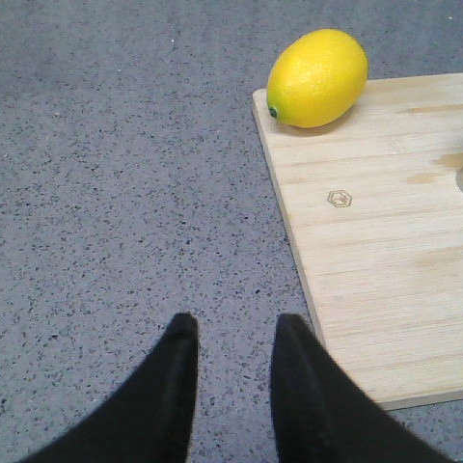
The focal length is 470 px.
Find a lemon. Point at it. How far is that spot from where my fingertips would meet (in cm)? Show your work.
Where the fingertips would meet: at (236, 347), depth: about 11.6 cm
Lemon: at (317, 77), depth: about 34.4 cm
Forward = object depth - fingertip depth = 34.4 - 11.6 = 22.8 cm
Right of the fingertips: about 5.8 cm
Down from the fingertips: about -13.0 cm
Distance = sqrt(forward^2 + right^2 + down^2) = sqrt(22.8^2 + 5.8^2 + (-13.0)^2) = 26.9 cm
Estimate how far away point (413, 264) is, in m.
0.303
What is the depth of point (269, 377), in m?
0.272
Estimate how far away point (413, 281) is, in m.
0.295
